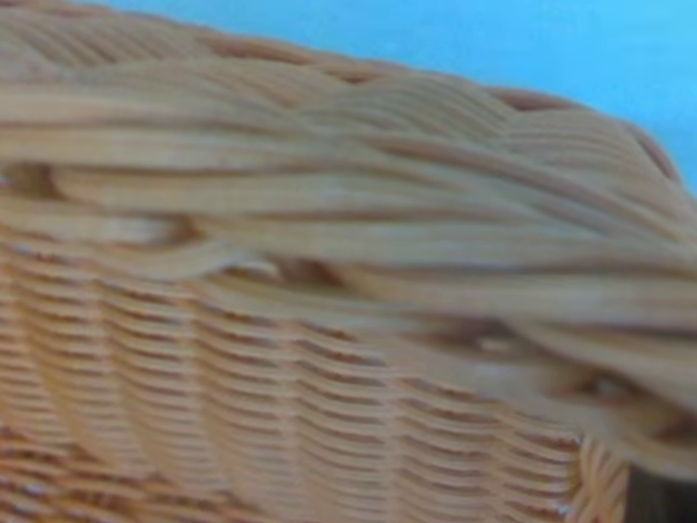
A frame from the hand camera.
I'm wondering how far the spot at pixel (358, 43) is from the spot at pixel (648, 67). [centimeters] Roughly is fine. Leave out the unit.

8

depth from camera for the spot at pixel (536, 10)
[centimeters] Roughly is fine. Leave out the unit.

22

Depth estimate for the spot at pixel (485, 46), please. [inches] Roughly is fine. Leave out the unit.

9

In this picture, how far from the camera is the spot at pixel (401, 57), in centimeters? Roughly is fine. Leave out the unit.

24

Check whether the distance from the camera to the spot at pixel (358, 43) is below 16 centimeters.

nope

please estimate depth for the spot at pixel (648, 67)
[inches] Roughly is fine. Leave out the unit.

8

